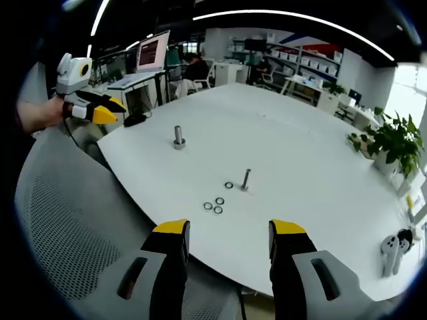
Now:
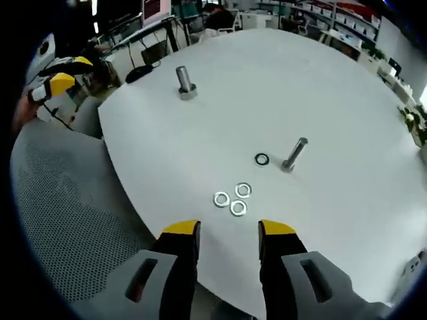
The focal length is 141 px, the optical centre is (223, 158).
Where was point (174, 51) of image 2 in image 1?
[159, 100]
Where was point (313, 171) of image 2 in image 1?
[261, 190]
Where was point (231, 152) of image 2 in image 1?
[210, 182]
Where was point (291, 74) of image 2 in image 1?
[250, 129]
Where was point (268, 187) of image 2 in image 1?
[233, 199]
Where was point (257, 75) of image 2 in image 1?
[225, 132]
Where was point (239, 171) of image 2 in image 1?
[216, 191]
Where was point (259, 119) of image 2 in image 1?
[226, 163]
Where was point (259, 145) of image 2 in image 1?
[226, 175]
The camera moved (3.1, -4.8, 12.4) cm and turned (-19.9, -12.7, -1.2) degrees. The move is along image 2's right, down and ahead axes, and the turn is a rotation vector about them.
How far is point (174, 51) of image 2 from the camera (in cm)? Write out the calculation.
In image 1: (159, 100)
Lens distortion: too large to triangulate
Depth ≈ 63.2 cm
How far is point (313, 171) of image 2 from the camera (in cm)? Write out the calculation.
In image 1: (261, 190)
Lens distortion: too large to triangulate
Depth ≈ 16.0 cm
